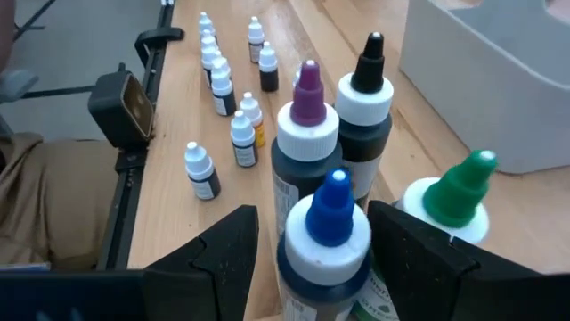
Am I right that the purple-tipped at (306,134) is closer to the camera than the small black box at (125,106), or not? Return a boolean.
True
What distance separates the spot at (377,28) from the camera? [centimeters] Reply in plain English.
Estimated at 39.7 centimetres.
Looking at this photo, what's the depth of the blue-tipped bottle at (331,222)? [centimeters] Reply in plain English.
8.0 centimetres or so.
dist the blue-tipped bottle at (331,222) to the small black box at (125,106)? [centimeters] Reply in plain English.
I'd say 20.0 centimetres.
the depth at the spot at (397,210)? [centimeters] Reply in plain English.
The spot at (397,210) sits about 9.5 centimetres away.
